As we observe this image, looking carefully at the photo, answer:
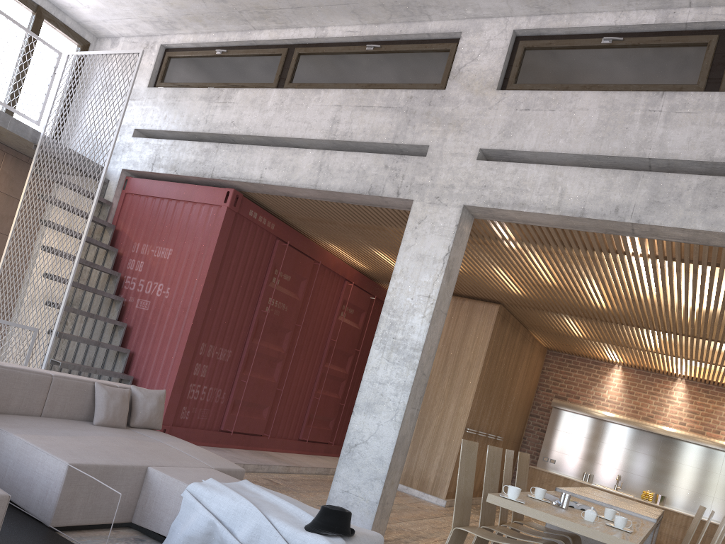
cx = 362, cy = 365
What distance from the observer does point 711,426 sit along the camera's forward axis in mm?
11450

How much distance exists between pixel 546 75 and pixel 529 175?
1027 millimetres

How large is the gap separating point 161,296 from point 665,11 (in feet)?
19.4

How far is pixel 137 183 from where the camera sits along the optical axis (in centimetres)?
809

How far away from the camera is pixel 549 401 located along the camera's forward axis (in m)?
12.9

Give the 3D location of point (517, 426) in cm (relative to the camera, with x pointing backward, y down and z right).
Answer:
(-1217, 119, 303)

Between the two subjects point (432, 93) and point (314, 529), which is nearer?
point (314, 529)

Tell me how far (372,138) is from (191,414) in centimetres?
386

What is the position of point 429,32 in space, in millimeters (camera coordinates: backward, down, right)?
(-6287, -3367, 678)

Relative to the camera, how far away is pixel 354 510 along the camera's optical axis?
5.76m

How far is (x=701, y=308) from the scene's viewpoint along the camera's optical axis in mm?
6894

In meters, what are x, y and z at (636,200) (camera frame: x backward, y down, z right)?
(-5.08, -1.35, 2.24)

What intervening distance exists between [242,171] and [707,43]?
4706 mm

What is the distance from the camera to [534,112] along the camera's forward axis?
18.4ft

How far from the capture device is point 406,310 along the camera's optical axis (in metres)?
5.87

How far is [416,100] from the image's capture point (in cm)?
622

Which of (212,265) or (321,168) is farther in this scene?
(212,265)

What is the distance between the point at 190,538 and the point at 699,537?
155 inches

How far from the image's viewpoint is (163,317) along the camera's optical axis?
7493 mm

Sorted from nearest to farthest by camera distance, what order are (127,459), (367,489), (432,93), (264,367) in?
(127,459) → (367,489) → (432,93) → (264,367)

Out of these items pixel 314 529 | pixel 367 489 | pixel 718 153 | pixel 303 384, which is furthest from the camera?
pixel 303 384

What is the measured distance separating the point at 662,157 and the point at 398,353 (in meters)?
2.74

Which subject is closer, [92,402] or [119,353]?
[92,402]
